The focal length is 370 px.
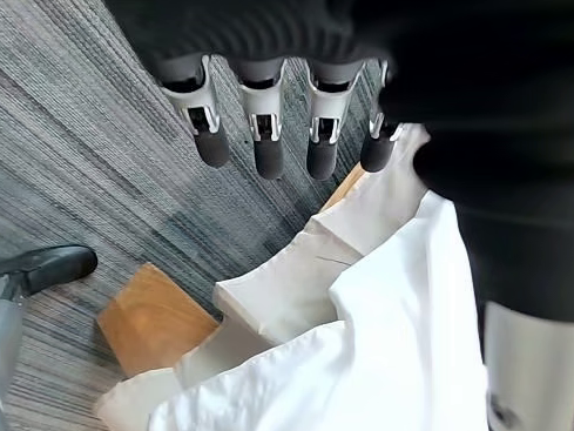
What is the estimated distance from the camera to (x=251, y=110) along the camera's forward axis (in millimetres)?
160

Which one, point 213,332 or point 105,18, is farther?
point 105,18

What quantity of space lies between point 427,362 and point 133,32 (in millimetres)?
310

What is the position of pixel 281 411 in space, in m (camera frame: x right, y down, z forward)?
(-0.005, 0.162, 0.295)

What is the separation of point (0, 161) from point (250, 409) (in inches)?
19.40

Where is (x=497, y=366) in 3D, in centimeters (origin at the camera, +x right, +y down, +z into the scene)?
(4.2, 3.0, 7.1)

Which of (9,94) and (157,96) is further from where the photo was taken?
(157,96)

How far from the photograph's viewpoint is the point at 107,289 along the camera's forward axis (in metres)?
0.636

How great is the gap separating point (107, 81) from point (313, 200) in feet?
1.529

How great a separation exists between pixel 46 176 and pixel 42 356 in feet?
0.966

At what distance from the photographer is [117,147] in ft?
1.985

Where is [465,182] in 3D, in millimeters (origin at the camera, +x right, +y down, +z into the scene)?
(29, -5, 61)

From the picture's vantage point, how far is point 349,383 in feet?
0.952

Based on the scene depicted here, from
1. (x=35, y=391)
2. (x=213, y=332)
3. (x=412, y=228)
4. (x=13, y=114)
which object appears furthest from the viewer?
(x=35, y=391)

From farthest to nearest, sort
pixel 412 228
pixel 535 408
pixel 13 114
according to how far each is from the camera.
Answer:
pixel 13 114 > pixel 412 228 > pixel 535 408

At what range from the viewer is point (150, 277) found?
0.639 metres

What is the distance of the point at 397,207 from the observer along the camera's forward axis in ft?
1.522

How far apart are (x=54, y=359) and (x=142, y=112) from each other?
1.434ft

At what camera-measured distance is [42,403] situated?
2.006 feet

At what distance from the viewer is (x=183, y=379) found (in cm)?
44.0

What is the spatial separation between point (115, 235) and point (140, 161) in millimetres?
132

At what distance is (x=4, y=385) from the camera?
1.053 feet

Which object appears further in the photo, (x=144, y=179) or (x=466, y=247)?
(x=144, y=179)
